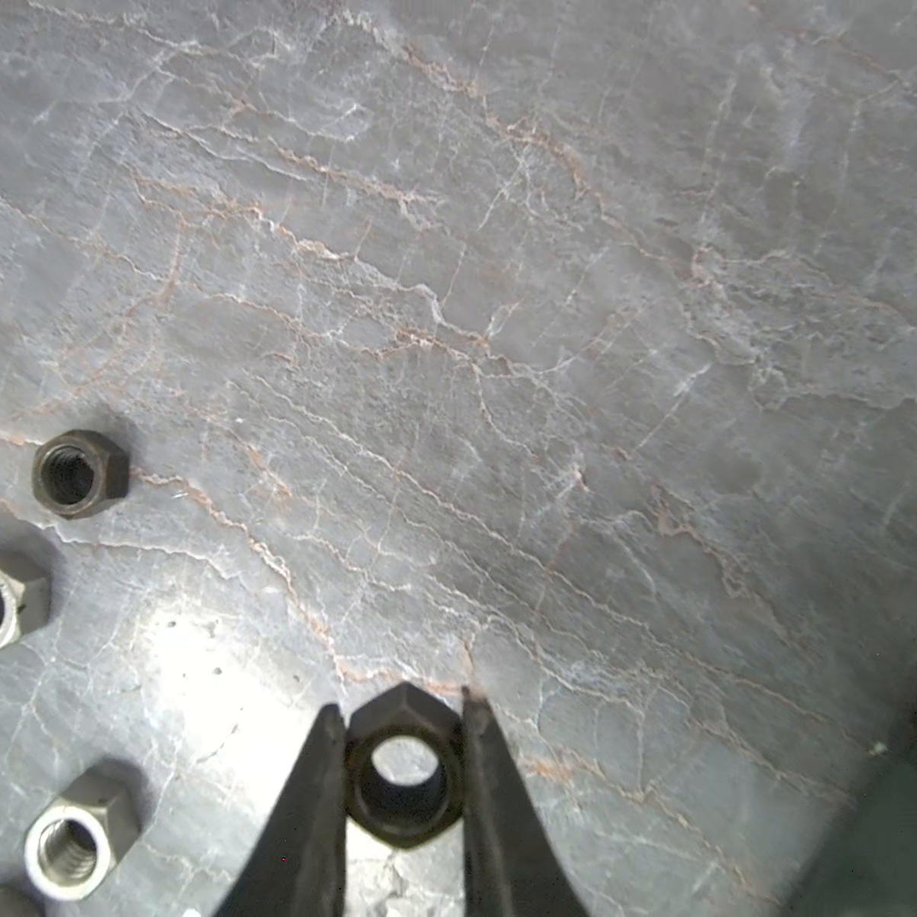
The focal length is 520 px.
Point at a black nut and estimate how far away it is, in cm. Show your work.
Position in the image: (402, 813)
Opposite edges: (346, 767), (462, 764)
Apparent size = √((462 - 346)² + (767 - 764)²) = 116 px
Real size ≈ 1.9 cm
Distance from the camera = focal length · real size / apparent size = 520 · 1.9 / 116 = 8.5 cm
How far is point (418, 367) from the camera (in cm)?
14.6
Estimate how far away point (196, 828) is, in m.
0.145
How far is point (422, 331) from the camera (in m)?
0.147
